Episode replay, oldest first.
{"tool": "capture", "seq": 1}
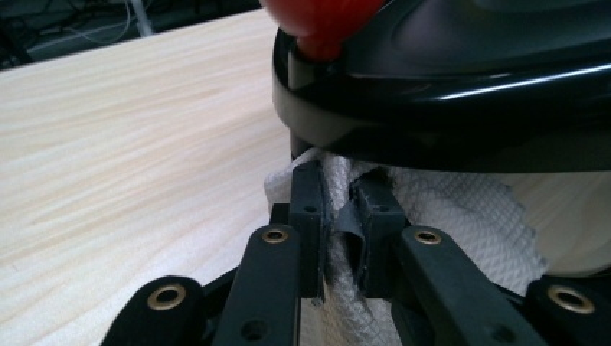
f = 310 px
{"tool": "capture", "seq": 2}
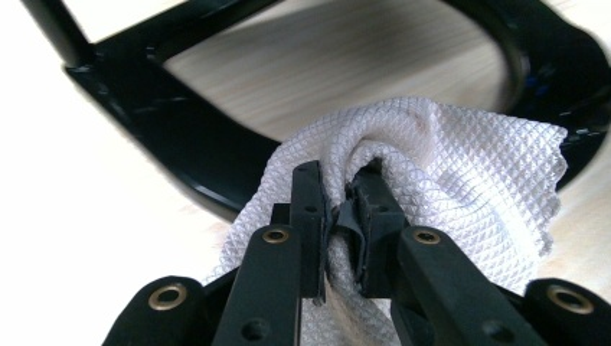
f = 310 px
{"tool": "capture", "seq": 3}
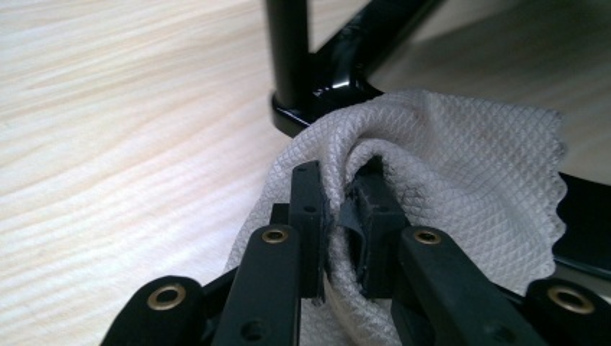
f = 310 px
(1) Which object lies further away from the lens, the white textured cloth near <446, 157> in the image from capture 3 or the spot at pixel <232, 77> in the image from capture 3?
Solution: the spot at pixel <232, 77> in the image from capture 3
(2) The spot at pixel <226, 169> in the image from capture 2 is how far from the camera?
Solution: 13.0 cm
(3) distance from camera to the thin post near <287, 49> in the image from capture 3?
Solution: 11.5 cm
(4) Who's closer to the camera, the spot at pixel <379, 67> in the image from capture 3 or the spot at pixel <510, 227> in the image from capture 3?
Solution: the spot at pixel <510, 227> in the image from capture 3
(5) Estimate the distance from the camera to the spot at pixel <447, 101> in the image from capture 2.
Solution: 16.4 cm
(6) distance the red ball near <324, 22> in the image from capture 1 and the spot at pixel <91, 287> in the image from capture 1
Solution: 17.0 cm
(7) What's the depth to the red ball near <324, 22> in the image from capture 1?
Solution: 7.7 cm
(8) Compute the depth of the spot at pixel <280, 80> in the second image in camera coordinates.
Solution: 17.4 cm
